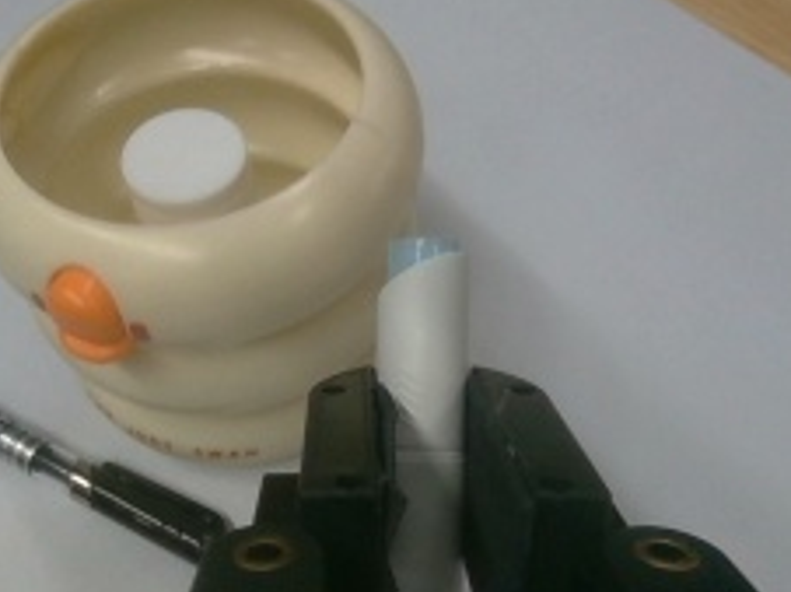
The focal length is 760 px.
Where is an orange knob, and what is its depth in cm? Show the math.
Location: (96, 338)
Opposite edges: (63, 272), (107, 360)
Size in the image = √((107 − 63)² + (360 − 272)²) = 98 px
True size ≈ 1.9 cm
Distance from the camera = focal length × true size ÷ size in the image = 760 × 1.9 ÷ 98 = 14.7 cm
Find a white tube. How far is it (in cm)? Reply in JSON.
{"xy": [421, 303], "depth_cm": 9.4}
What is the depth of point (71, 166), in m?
0.200
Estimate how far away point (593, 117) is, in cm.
28.6
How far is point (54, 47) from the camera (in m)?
0.177
